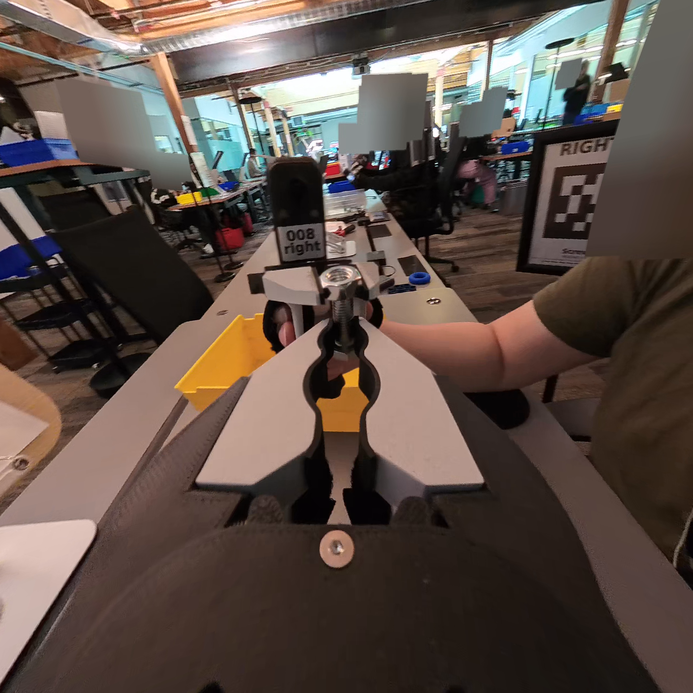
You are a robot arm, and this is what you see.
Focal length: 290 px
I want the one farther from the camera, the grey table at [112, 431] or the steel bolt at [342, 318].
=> the grey table
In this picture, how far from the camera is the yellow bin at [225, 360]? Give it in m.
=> approx. 0.506m
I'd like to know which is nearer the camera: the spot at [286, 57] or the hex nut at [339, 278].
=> the hex nut at [339, 278]
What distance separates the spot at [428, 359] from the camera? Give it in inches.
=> approx. 14.9in
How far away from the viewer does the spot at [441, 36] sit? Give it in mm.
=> approx. 4973mm
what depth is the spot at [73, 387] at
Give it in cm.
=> approx. 192.9cm
